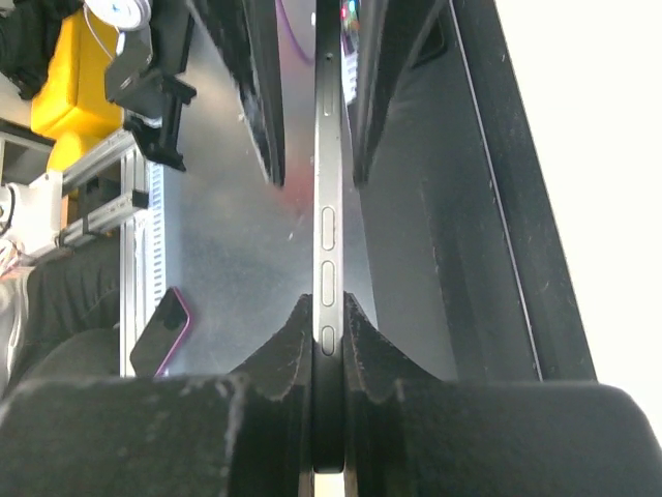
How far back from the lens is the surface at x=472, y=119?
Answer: From the lens, the surface at x=472, y=119 is about 0.360 meters away.
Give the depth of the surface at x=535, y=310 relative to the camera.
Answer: The estimated depth of the surface at x=535, y=310 from the camera is 0.315 meters.
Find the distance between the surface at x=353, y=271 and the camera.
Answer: Along the camera's viewing axis, the surface at x=353, y=271 is 0.406 meters out.
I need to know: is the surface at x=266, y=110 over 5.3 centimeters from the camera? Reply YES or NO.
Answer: YES.
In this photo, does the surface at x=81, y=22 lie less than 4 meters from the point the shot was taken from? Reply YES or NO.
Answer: YES.
